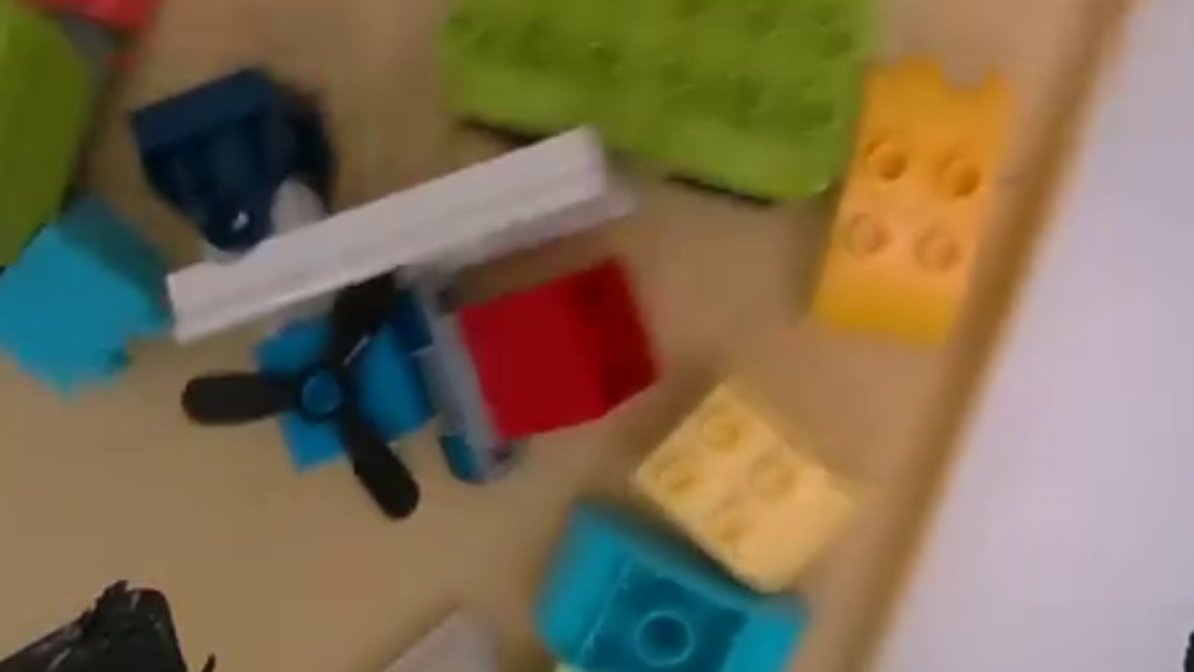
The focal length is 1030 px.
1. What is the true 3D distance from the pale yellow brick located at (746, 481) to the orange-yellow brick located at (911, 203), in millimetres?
75 millimetres
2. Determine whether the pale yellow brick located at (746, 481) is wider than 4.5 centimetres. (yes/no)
no
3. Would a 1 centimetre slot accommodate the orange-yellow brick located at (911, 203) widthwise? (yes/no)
no
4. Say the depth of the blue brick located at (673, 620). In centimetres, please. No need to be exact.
24 centimetres
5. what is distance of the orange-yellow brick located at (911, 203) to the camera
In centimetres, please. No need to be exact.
23 centimetres
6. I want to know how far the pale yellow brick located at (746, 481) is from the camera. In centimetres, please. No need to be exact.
24 centimetres
